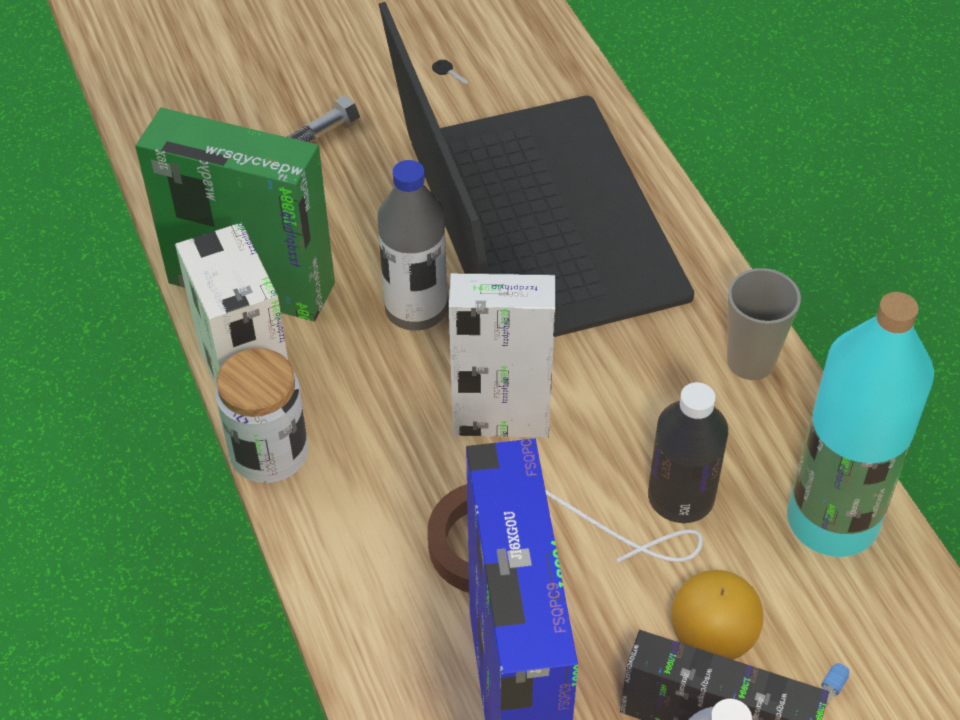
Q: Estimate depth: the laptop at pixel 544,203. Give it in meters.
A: about 1.76 meters
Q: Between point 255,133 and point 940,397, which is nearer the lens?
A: point 255,133
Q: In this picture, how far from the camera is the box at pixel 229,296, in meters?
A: about 1.48 meters
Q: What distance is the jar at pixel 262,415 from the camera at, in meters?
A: about 1.47 meters
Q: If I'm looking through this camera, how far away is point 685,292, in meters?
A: about 1.68 meters
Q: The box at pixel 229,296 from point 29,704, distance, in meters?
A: about 1.14 meters
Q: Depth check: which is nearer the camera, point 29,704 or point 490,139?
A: point 490,139
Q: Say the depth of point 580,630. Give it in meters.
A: about 1.45 meters
